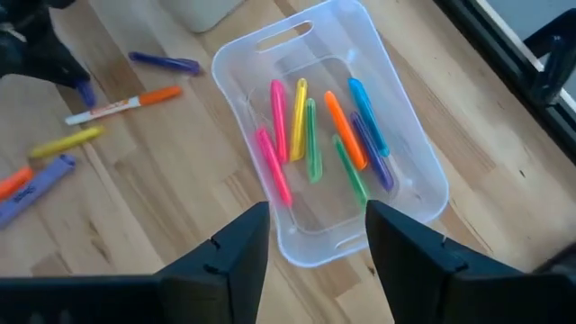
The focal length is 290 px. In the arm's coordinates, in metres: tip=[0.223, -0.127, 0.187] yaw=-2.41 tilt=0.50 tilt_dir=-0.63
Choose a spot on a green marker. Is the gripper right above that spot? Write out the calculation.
Green marker: at (361, 190)
Where the gripper would land: (324, 205)
Offset right in the image: about 0.038 m
Offset up in the image: about 0.016 m
Image right, in the arm's axes = (cos(yaw), sin(yaw)) = (cos(-2.41), sin(-2.41)) = (-0.744, -0.668)
Image up, in the arm's axes = (-sin(yaw), cos(yaw)) = (0.668, -0.744)
Move = offset right * image right + offset up * image up = 0.038 * (-0.744, -0.668) + 0.016 * (0.668, -0.744) = (-0.018, -0.037) m
Target = tip + move = (0.223, -0.127) + (-0.018, -0.037) = (0.205, -0.164) m
Length of the move = sqrt((-0.018)^2 + (-0.037)^2) = 0.041 m
Lined up (within 0.02 m)? 0.041 >= 0.02, so no
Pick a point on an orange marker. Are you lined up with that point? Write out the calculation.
Orange marker: at (356, 154)
Where the gripper would land: (324, 205)
Offset right in the image: about 0.033 m
Offset up in the image: about 0.052 m
Image right, in the arm's axes = (cos(yaw), sin(yaw)) = (cos(-2.41), sin(-2.41)) = (-0.744, -0.668)
Image up, in the arm's axes = (-sin(yaw), cos(yaw)) = (0.668, -0.744)
Move = offset right * image right + offset up * image up = 0.033 * (-0.744, -0.668) + 0.052 * (0.668, -0.744) = (0.010, -0.061) m
Target = tip + move = (0.223, -0.127) + (0.010, -0.061) = (0.233, -0.188) m
Length of the move = sqrt(0.010^2 + (-0.061)^2) = 0.062 m
Lined up (within 0.02 m)? 0.062 >= 0.02, so no
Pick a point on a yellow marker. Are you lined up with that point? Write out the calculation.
Yellow marker: at (297, 139)
Where the gripper would land: (324, 205)
Offset right in the image: about -0.027 m
Offset up in the image: about 0.067 m
Image right, in the arm's axes = (cos(yaw), sin(yaw)) = (cos(-2.41), sin(-2.41)) = (-0.744, -0.668)
Image up, in the arm's axes = (-sin(yaw), cos(yaw)) = (0.668, -0.744)
Move = offset right * image right + offset up * image up = -0.027 * (-0.744, -0.668) + 0.067 * (0.668, -0.744) = (0.065, -0.032) m
Target = tip + move = (0.223, -0.127) + (0.065, -0.032) = (0.288, -0.159) m
Length of the move = sqrt(0.065^2 + (-0.032)^2) = 0.072 m
Lined up (within 0.02 m)? 0.072 >= 0.02, so no
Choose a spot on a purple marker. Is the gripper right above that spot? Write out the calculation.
Purple marker: at (379, 166)
Where the gripper would land: (324, 205)
Offset right in the image: about 0.056 m
Offset up in the image: about 0.040 m
Image right, in the arm's axes = (cos(yaw), sin(yaw)) = (cos(-2.41), sin(-2.41)) = (-0.744, -0.668)
Image up, in the arm's axes = (-sin(yaw), cos(yaw)) = (0.668, -0.744)
Move = offset right * image right + offset up * image up = 0.056 * (-0.744, -0.668) + 0.040 * (0.668, -0.744) = (-0.015, -0.067) m
Target = tip + move = (0.223, -0.127) + (-0.015, -0.067) = (0.208, -0.194) m
Length of the move = sqrt((-0.015)^2 + (-0.067)^2) = 0.069 m
Lined up (within 0.02 m)? 0.069 >= 0.02, so no
